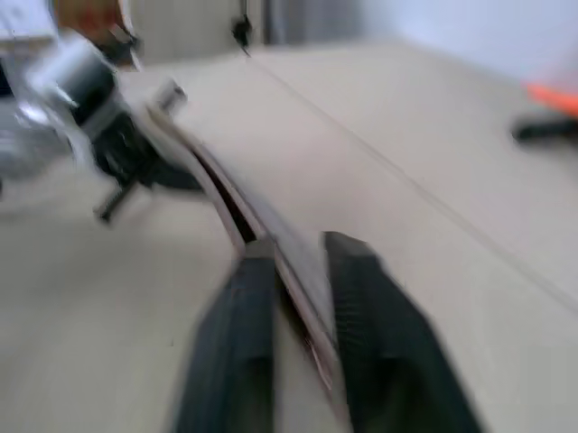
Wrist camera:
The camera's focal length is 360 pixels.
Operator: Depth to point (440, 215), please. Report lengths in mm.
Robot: 333 mm
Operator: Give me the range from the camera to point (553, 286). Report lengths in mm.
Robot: 262 mm
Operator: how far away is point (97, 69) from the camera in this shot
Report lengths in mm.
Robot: 235 mm
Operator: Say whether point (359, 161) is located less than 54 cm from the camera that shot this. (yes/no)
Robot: yes
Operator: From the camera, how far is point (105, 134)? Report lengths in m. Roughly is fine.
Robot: 0.26 m
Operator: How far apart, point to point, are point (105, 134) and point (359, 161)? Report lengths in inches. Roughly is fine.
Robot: 11 in
